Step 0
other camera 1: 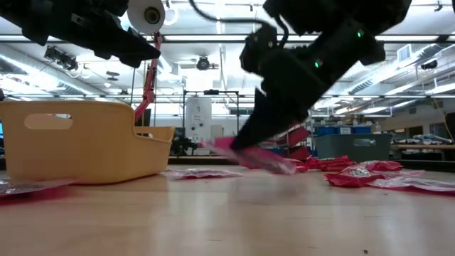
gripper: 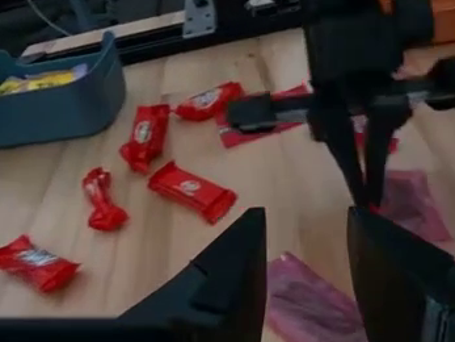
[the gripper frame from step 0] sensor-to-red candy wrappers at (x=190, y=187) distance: 16 inches
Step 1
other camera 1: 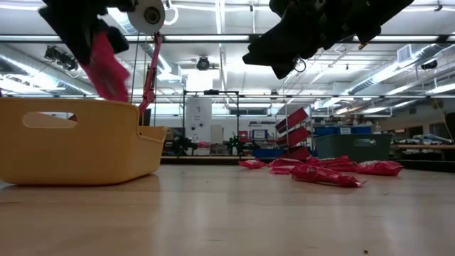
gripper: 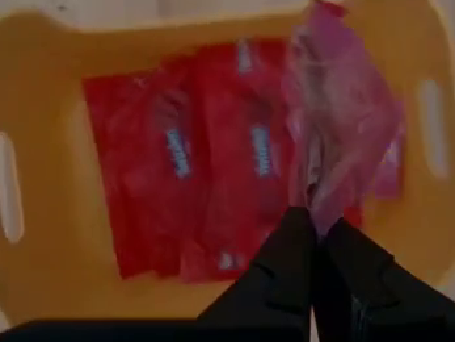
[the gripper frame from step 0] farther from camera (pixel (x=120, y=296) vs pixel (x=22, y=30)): pixel (x=22, y=30)
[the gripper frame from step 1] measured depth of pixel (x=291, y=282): 3 inches
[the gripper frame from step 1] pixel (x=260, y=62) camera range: 9 inches
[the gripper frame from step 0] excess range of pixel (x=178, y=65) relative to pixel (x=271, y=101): 13 inches
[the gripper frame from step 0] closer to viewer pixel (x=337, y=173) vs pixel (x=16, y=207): pixel (x=337, y=173)
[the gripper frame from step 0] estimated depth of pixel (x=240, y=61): 23 inches
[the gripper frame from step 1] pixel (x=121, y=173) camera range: 9 inches
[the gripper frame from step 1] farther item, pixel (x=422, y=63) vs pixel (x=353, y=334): pixel (x=422, y=63)
